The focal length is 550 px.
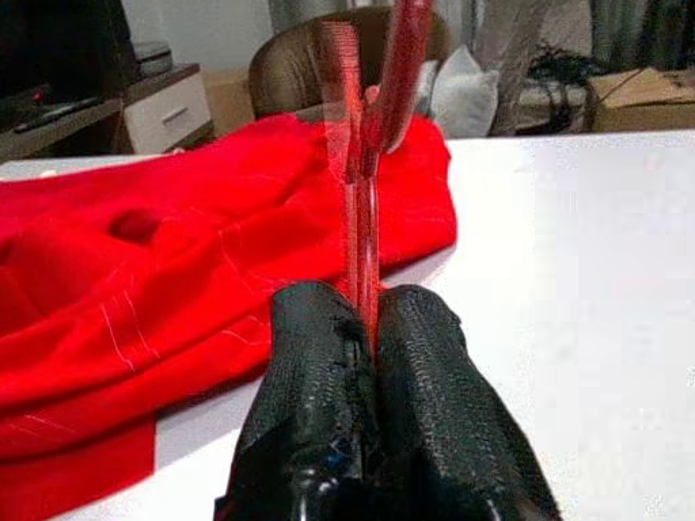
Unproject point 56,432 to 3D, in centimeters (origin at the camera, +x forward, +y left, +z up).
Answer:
(25.1, 13.6, -8.0)

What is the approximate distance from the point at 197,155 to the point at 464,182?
261 millimetres

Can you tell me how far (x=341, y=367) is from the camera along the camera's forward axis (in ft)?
0.22

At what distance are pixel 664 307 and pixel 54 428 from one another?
0.33 m

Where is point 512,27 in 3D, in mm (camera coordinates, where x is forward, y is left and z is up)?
(1251, -370, 524)

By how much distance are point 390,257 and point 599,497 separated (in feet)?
0.69

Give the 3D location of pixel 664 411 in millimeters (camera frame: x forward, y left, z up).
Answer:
(256, -142, -68)

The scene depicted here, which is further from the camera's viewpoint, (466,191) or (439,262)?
(466,191)

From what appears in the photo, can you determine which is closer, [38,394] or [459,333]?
[459,333]

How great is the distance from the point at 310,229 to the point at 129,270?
140 mm

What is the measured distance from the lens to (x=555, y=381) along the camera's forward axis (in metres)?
0.28

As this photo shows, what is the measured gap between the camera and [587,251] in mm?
386

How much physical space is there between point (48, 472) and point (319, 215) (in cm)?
24.9

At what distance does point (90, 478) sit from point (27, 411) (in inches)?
1.68

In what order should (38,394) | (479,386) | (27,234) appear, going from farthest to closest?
(27,234) > (38,394) > (479,386)

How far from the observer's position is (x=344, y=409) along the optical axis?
0.206 feet

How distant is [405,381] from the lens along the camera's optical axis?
0.07 metres

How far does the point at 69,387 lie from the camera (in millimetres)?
253

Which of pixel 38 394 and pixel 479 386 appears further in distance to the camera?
pixel 38 394

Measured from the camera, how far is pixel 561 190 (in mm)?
478

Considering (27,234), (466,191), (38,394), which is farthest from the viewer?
(466,191)

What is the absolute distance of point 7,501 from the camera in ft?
0.80

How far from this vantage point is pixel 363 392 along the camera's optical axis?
68 mm
